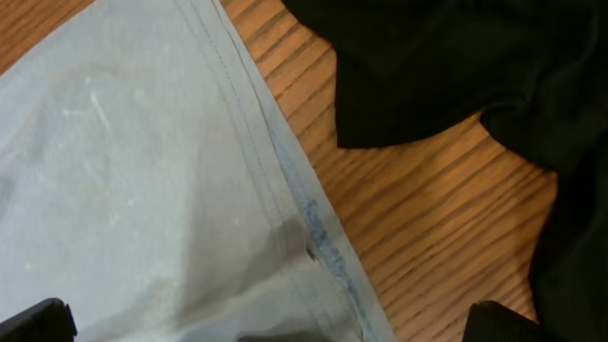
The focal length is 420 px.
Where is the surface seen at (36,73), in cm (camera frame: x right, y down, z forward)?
(-13.3, -4.9, 19.7)

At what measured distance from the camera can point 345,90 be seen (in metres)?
0.202

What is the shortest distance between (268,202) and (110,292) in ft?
0.300

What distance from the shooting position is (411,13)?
185mm

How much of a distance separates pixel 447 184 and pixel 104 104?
0.172 m

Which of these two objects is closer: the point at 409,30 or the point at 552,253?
the point at 409,30

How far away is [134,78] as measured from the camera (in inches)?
7.85

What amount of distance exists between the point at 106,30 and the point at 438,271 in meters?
0.200

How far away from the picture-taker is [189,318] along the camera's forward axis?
0.205 m

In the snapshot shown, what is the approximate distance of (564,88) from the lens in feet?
0.648

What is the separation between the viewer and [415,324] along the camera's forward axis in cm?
21.0

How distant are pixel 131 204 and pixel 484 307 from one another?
0.165 meters

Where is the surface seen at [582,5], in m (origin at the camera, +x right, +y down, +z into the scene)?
(0.120, -0.072, 0.191)

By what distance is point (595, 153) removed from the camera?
20.3 cm

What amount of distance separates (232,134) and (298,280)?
7.8 centimetres

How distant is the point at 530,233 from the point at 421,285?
58 millimetres

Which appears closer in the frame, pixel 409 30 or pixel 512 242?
pixel 409 30

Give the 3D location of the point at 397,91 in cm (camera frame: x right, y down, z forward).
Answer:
(4.2, -3.7, 19.8)

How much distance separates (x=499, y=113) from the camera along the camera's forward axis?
20.0cm

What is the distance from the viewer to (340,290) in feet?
0.683
